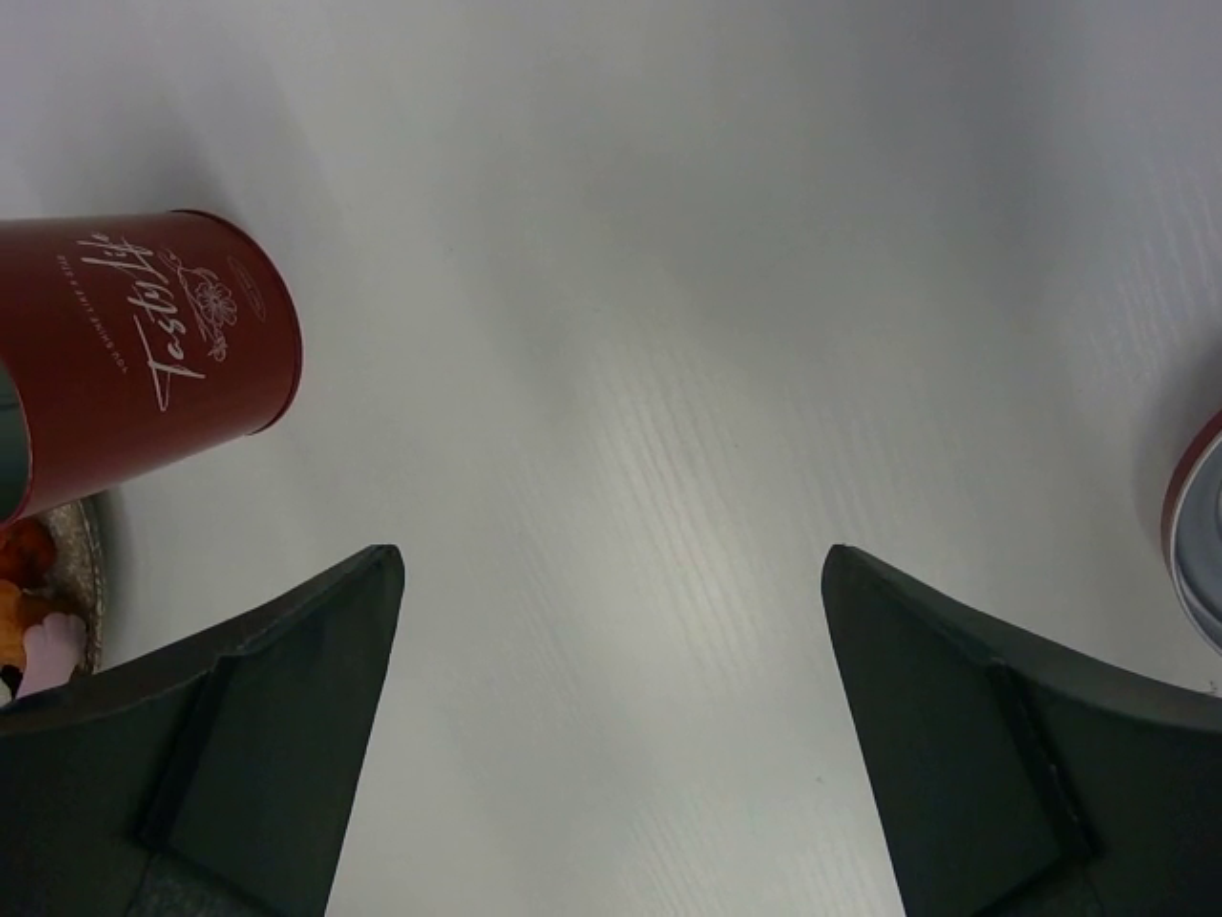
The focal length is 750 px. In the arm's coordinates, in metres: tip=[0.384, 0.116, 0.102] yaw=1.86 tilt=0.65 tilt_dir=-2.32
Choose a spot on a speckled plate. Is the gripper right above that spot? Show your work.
Speckled plate: at (79, 574)
Going straight down, the gripper lands at: (719, 442)
Error right in the image ≈ -0.300 m
Error up in the image ≈ -0.091 m
Image right, in the arm's axes = (cos(yaw), sin(yaw)) = (cos(1.86), sin(1.86)) = (-0.285, 0.958)
Image up, in the arm's axes = (-sin(yaw), cos(yaw)) = (-0.958, -0.285)
Move = error right · image right + error up · image up = -0.300 · (-0.285, 0.958) + (-0.091) · (-0.958, -0.285) = (0.173, -0.261) m
Target = tip + move = (0.384, 0.116) + (0.173, -0.261) = (0.557, -0.145) m
Length of the move = √(0.173² + (-0.261)²) = 0.313 m
Lined up (within 0.02 m)? 0.313 ≥ 0.02, so no
